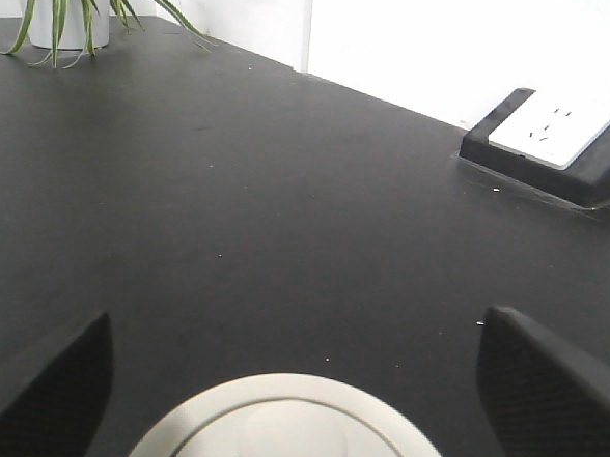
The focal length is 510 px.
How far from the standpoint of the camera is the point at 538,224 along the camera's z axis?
0.429 metres

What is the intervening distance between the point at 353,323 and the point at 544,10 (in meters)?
0.434

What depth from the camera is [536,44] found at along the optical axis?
1.819ft

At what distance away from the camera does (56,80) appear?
2.441 feet

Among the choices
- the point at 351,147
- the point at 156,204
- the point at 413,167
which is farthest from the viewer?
the point at 351,147

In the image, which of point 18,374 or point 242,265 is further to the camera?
point 242,265

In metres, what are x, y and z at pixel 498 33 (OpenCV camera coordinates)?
(0.223, -0.226, 0.589)

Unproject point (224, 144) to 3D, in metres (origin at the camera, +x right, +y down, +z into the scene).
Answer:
(-0.088, -0.093, 0.558)

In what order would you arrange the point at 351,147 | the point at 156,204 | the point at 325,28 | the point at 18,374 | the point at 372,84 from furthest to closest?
the point at 325,28
the point at 372,84
the point at 351,147
the point at 156,204
the point at 18,374

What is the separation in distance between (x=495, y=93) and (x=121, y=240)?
1.536ft

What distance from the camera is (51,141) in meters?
0.533

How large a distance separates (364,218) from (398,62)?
0.393 metres

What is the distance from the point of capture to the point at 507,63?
0.590 m

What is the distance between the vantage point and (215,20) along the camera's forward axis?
1.158m

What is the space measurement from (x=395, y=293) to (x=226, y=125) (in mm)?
365

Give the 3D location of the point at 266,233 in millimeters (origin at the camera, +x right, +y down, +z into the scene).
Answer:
(-29, 4, 390)

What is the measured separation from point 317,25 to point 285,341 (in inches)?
27.77

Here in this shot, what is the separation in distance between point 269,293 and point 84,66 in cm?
68.3

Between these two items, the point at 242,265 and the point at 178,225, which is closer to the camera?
the point at 242,265

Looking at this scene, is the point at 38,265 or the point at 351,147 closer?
the point at 38,265

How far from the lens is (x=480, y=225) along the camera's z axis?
0.421 m

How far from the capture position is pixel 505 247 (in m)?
0.391

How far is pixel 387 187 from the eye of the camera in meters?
0.480
